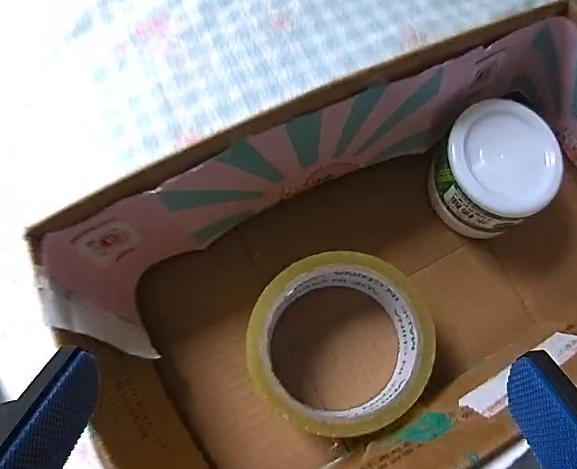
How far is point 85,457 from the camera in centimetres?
27.9

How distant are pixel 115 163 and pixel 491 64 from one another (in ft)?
0.846

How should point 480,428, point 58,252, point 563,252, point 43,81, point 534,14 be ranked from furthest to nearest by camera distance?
point 43,81 → point 563,252 → point 534,14 → point 58,252 → point 480,428

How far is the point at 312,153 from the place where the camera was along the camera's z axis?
0.272m

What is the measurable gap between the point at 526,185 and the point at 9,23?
0.440m

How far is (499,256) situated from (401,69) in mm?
141

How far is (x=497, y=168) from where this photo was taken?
0.260 metres

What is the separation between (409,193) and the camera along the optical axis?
12.29 inches

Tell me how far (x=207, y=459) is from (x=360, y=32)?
0.318 meters

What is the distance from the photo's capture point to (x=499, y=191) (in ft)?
0.845

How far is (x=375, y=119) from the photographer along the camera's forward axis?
0.872 ft

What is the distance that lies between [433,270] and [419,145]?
0.271 feet

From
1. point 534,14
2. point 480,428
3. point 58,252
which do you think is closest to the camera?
point 480,428

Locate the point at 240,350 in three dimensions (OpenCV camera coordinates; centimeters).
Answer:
(-2.9, 7.0, 28.7)

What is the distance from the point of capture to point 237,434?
274 mm

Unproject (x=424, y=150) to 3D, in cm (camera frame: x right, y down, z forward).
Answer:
(9.1, -5.6, 31.8)

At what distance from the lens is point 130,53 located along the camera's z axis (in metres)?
0.349

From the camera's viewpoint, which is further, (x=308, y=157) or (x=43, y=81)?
(x=43, y=81)

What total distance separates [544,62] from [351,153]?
15.8cm

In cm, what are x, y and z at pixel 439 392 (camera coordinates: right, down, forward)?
(8.9, 9.4, 26.9)

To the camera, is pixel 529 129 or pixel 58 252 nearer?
pixel 58 252

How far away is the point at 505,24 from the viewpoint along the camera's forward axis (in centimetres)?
24.4

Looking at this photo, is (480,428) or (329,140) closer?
(480,428)
